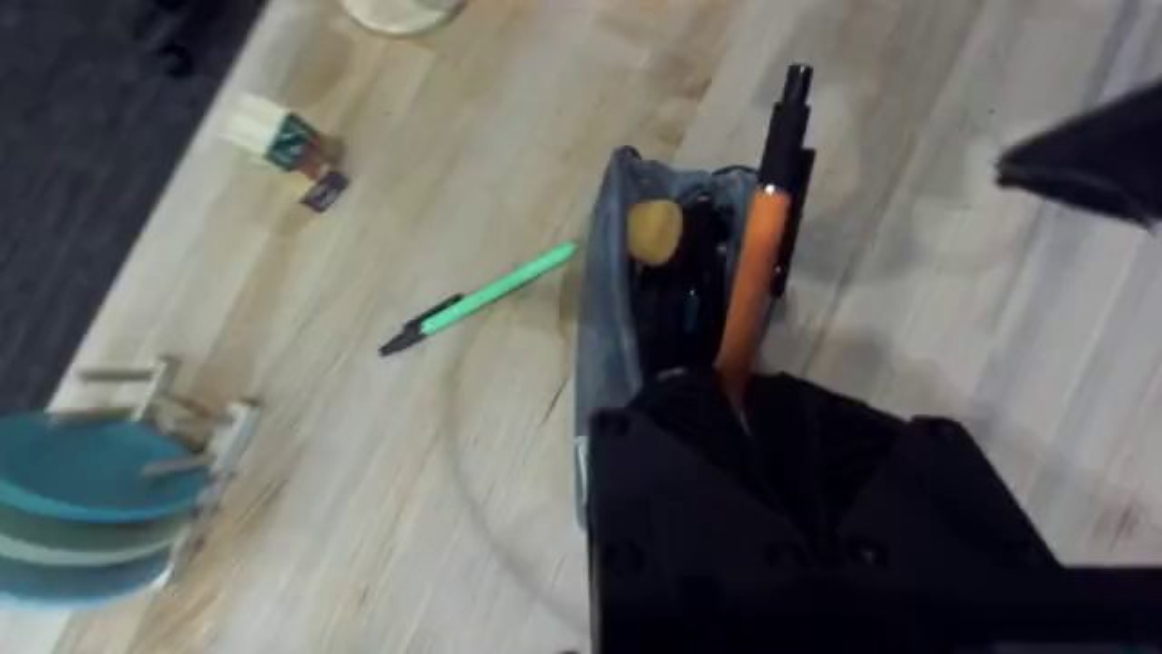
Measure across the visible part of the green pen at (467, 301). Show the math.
Physical size ≈ 14.0 cm
Edge pixels: (385, 343), (575, 248)
Size in pixels = √((575 - 385)² + (343 - 248)²) = 212 px
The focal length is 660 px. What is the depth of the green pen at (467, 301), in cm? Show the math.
Distance from the camera = focal length · physical size / size in pixels = 660 · 14.0 / 212 = 43.6 cm
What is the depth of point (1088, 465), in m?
0.395
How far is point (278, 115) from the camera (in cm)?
37.1
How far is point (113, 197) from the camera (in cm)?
142.6
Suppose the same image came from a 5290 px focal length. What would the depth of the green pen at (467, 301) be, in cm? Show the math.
Distance from the camera = focal length · physical size / size in pixels = 5290 · 14.0 / 212 = 349.3 cm
